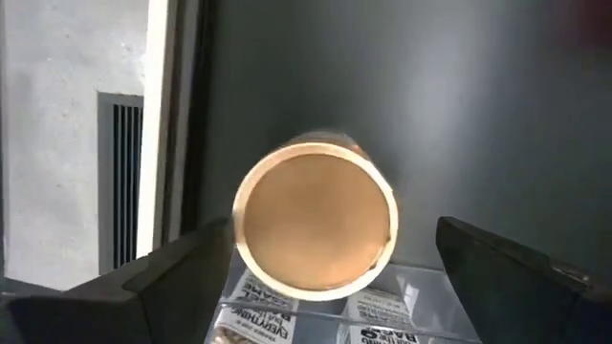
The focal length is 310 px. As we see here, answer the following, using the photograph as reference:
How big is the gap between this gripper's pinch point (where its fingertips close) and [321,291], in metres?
0.023

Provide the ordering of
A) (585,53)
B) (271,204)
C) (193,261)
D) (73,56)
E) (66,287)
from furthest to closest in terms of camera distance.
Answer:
(66,287), (73,56), (585,53), (271,204), (193,261)

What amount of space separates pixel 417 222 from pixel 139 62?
3.700 ft

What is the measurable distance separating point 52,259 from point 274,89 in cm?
148.9

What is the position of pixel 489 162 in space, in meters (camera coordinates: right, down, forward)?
(0.121, -0.008, 0.206)

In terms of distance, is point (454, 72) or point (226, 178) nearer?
point (454, 72)

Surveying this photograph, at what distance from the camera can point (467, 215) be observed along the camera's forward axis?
21.4 cm

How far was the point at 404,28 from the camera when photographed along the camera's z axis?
0.194m

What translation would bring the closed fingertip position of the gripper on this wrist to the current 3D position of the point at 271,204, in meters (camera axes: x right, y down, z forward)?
(-0.023, -0.009, -0.003)

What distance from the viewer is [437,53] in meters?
0.196

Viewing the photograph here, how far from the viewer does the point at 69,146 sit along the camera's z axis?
1126 millimetres

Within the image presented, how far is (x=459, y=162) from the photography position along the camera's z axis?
20.8 cm

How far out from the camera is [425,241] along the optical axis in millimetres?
220

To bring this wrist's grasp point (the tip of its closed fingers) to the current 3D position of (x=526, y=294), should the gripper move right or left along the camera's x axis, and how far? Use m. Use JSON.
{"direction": "right", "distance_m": 0.039}

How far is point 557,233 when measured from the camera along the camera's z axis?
0.212 metres

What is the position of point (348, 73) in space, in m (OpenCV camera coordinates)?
(0.026, -0.067, 0.202)

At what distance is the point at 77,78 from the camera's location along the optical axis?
1.072m

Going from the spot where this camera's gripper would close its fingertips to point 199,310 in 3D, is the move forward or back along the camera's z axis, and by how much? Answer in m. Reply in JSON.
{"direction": "back", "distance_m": 0.029}

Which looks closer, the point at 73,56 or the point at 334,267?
the point at 334,267

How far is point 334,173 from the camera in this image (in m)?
0.103

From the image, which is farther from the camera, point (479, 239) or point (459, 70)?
point (459, 70)

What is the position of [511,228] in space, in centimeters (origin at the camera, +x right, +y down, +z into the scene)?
(14.1, 3.8, 21.4)

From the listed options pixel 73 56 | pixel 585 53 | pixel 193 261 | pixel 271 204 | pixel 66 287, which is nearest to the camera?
pixel 193 261

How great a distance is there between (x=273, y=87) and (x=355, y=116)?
58mm

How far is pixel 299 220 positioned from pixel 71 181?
1373mm

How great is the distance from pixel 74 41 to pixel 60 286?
0.956 metres

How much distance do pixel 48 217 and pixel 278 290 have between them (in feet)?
4.854
